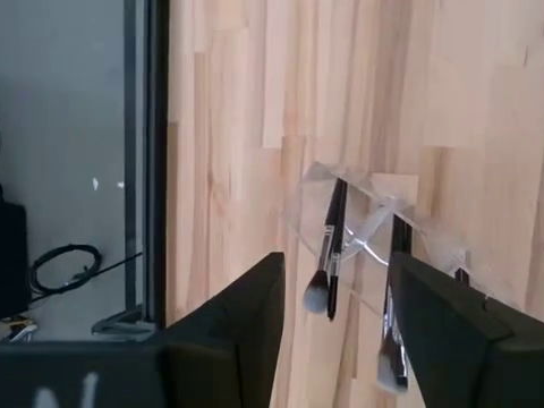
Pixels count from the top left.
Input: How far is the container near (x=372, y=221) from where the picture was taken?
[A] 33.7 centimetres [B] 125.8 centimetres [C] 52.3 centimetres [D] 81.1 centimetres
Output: [A] 33.7 centimetres
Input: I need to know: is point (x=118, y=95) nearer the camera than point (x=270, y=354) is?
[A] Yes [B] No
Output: [B] No
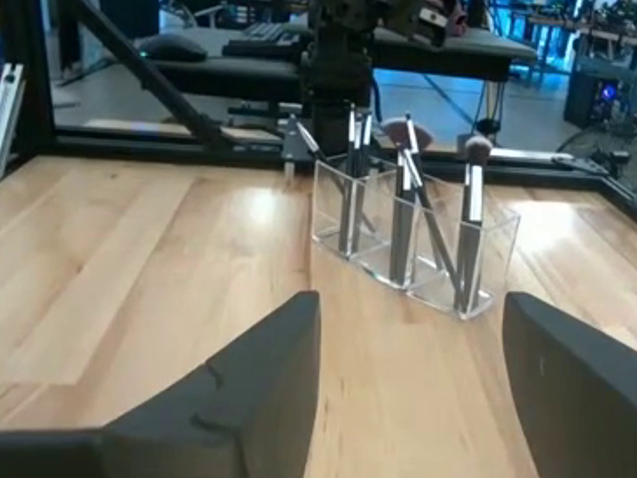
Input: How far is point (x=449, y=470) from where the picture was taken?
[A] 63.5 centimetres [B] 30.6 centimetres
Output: [B] 30.6 centimetres
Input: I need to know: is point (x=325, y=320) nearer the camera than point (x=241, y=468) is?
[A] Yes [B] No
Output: [B] No
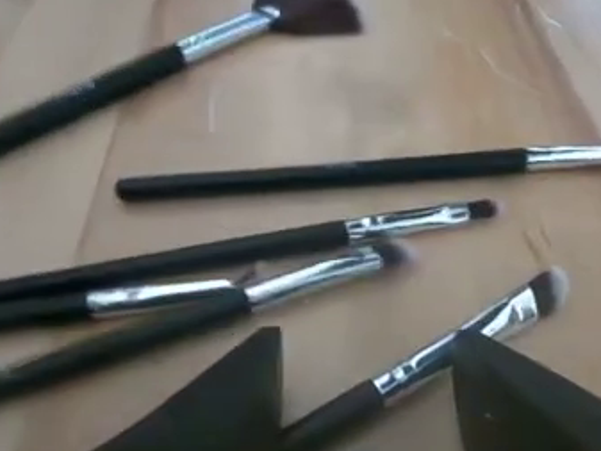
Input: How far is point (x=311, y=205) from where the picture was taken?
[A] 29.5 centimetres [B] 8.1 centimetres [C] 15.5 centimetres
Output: [C] 15.5 centimetres
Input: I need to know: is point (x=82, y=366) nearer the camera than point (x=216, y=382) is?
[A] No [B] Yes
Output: [A] No
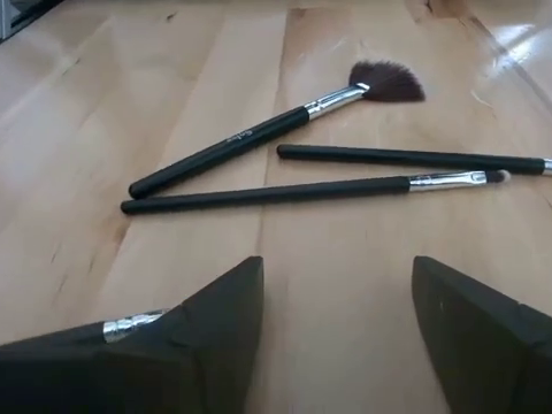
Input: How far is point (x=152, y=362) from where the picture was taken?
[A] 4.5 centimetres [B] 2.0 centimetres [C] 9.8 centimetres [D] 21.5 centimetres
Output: [A] 4.5 centimetres
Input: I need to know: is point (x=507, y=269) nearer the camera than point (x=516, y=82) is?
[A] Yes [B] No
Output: [A] Yes
